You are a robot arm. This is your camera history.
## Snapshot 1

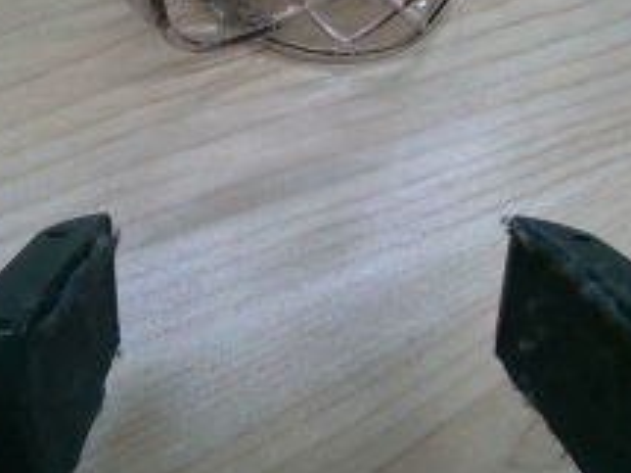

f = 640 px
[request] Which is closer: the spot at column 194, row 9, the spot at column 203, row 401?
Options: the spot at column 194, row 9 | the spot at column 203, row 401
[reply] the spot at column 203, row 401
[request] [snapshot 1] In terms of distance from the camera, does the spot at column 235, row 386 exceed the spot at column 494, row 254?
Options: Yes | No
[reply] No
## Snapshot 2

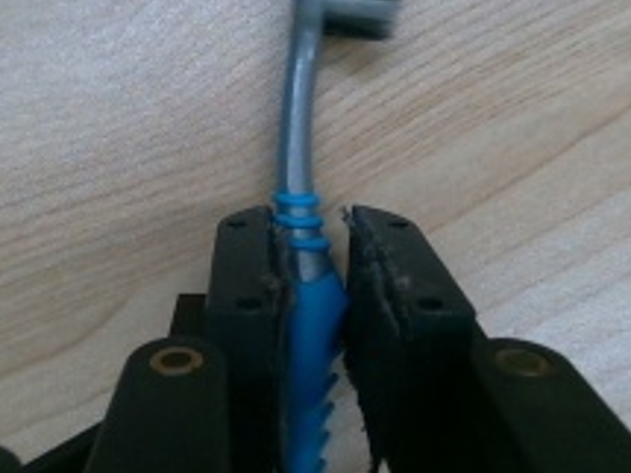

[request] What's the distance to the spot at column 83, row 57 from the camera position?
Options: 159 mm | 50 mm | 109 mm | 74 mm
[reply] 109 mm
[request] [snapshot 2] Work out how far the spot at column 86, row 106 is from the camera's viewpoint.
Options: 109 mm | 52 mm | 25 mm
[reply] 109 mm
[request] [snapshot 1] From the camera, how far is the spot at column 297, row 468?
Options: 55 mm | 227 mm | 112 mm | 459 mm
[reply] 112 mm
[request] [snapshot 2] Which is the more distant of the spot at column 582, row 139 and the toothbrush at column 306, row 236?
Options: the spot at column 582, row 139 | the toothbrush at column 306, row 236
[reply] the spot at column 582, row 139
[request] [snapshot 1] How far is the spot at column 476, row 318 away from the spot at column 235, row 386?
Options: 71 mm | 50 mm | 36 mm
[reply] 50 mm
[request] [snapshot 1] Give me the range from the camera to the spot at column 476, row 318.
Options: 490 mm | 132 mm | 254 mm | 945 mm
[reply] 132 mm
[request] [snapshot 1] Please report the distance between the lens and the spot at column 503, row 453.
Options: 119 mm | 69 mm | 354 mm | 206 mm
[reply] 119 mm
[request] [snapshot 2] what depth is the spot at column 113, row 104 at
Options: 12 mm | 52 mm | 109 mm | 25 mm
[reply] 109 mm
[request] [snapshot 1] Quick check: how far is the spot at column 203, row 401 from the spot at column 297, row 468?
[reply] 20 mm
